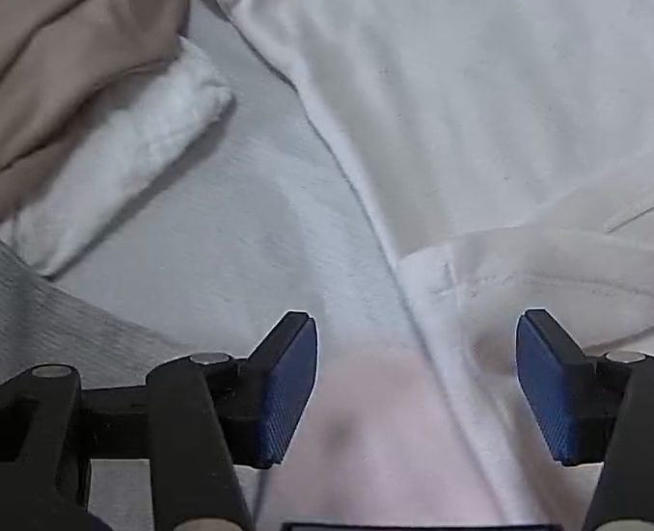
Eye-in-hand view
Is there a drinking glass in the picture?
No, there is no drinking glass in view.
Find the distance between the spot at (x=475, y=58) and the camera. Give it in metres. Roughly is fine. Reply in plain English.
I'd say 0.25 meters.
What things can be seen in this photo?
Several pieces of fabric and a gripper
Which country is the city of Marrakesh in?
Morocco
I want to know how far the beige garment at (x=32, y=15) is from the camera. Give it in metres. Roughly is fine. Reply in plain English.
The beige garment at (x=32, y=15) sits about 0.25 meters away.
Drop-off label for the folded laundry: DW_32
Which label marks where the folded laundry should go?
The folded laundry should go to DW_32.
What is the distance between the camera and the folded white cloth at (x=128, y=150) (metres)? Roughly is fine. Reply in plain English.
Looks like 0.24 meters.
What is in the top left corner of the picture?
It is a piece of brownish fabric with soft folds.
